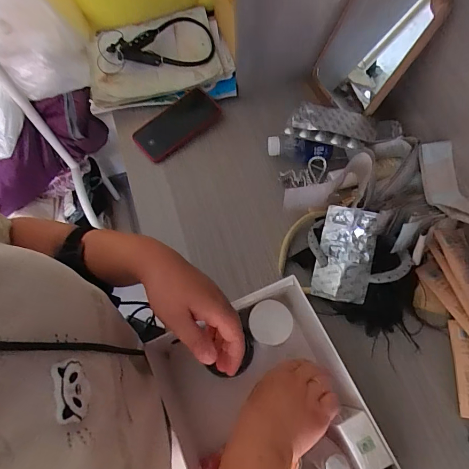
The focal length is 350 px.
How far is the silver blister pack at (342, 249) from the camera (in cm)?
50.2
